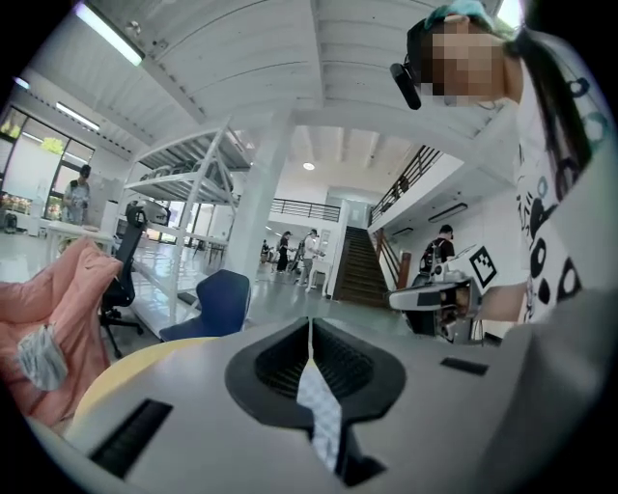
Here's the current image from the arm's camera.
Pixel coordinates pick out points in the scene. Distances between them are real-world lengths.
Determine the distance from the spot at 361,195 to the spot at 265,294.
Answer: ~24.4 ft
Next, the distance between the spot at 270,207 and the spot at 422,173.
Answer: ~11.4 ft
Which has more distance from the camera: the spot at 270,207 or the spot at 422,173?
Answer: the spot at 422,173
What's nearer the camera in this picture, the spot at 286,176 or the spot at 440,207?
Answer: the spot at 440,207
